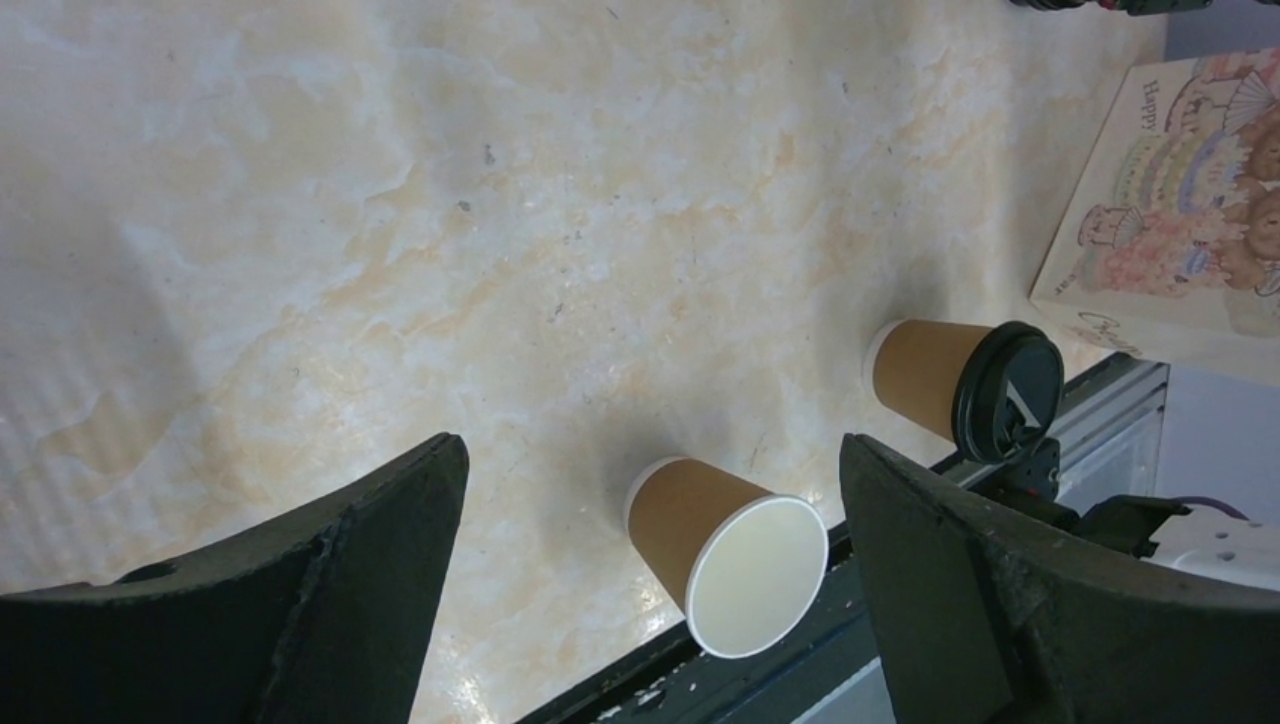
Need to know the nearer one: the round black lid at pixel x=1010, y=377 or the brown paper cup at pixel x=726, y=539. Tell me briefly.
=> The brown paper cup is closer to the camera.
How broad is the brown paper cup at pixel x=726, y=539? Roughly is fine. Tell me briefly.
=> roughly 8cm
